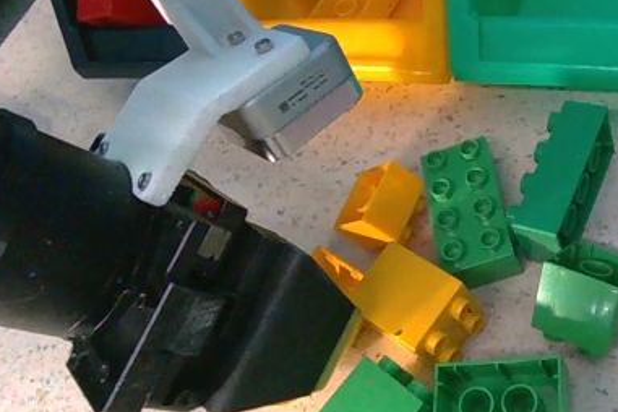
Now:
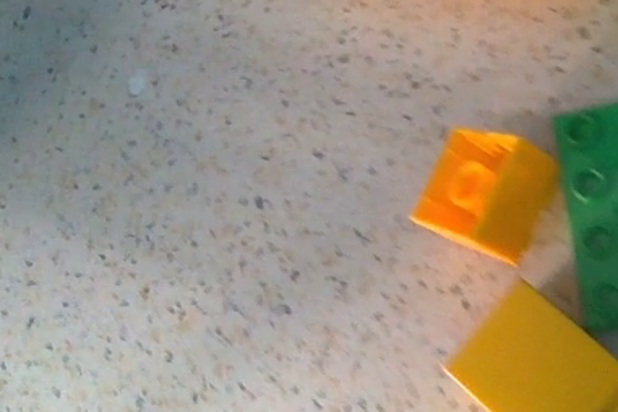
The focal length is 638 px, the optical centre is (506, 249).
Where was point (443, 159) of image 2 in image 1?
[353, 191]
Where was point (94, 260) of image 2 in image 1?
hidden
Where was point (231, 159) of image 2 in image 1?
hidden
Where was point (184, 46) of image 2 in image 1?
[197, 161]
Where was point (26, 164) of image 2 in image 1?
hidden
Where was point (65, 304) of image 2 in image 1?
hidden
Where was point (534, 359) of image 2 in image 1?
[400, 284]
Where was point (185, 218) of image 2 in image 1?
hidden
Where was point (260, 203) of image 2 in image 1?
hidden
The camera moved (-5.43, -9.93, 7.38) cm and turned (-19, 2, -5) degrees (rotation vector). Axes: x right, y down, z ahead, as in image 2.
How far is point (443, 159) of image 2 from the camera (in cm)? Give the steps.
In image 1: (353, 191)
Lens distortion: small
Corrected for the turn = (353, 191) rotated by (19, -2, 5) degrees = (329, -55)
Parallax in y = -55 - 159 = -214 px
Pixels from centre = -55 - 249 = -304 px
Depth = (focal length * move down - pixels from centre * move ahead) / parallax = (638 * (-9.93) - (-304) * 7.38) / (-214) = (-6335.34 - (-2243.52)) / (-214) = -4091.82 / (-214) = 19.1 cm
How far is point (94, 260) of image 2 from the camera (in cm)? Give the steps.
In image 1: hidden, so can't triangulate
Depth ~ 22.7 cm
